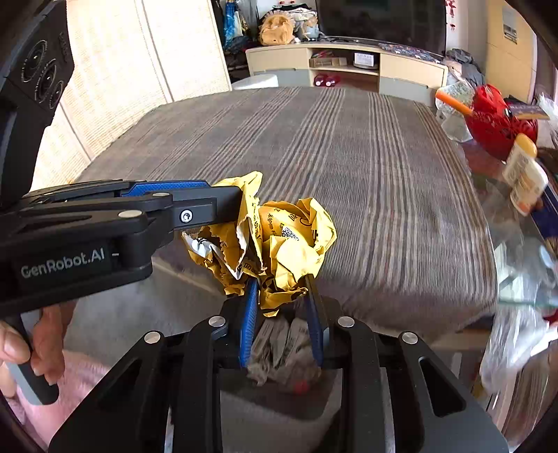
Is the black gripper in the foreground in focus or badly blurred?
In focus

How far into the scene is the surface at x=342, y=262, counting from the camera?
It's about 0.193 m away.

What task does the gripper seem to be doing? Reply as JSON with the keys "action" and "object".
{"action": "throwing away", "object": "crumpled gold wrapper"}

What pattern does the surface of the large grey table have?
It has a streaky, wood-grain-like pattern of lines.

